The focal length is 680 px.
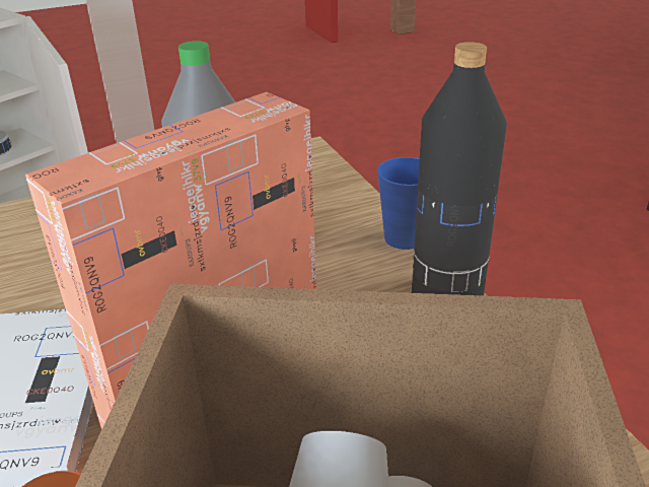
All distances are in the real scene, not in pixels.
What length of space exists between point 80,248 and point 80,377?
28.4 cm

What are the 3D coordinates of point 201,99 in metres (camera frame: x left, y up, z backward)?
(0.126, 0.147, -0.701)

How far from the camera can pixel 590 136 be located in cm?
261.8

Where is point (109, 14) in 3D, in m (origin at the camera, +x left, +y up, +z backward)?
(0.679, 0.720, -2.152)

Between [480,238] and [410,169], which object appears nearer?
[480,238]

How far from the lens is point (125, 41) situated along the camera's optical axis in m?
2.213

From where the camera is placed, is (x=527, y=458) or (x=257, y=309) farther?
(x=527, y=458)

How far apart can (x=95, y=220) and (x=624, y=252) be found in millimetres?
1819

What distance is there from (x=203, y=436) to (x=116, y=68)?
191.9 centimetres

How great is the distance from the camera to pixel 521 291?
72.12 inches

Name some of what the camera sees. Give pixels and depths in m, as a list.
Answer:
- bottle (458, 180): 0.707 m
- cup (399, 200): 0.882 m

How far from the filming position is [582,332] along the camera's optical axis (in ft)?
1.500

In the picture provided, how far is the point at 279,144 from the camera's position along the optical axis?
0.560m

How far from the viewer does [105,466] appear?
37.5cm

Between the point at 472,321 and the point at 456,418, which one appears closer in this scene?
the point at 472,321

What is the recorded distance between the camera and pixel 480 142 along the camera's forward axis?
2.243 feet

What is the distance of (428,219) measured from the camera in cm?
75.2

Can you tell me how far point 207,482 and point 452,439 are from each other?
0.700 feet
